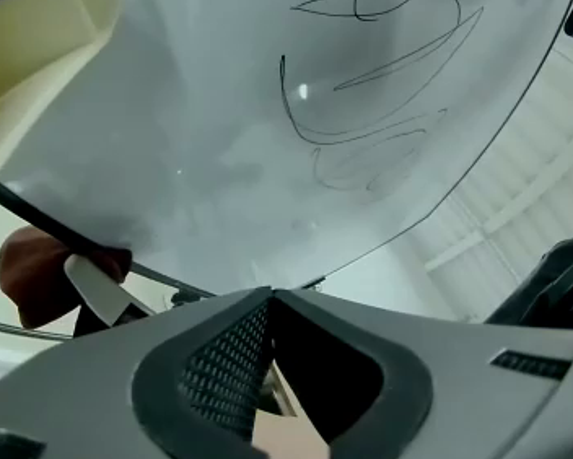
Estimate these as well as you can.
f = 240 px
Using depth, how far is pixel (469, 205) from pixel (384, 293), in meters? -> 1.56 metres
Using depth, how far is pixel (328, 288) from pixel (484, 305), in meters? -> 1.99 metres
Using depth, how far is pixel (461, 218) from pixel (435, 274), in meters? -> 1.12 metres
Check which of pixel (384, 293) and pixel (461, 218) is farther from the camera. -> Pixel (384, 293)
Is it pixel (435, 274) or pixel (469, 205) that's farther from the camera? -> Pixel (435, 274)
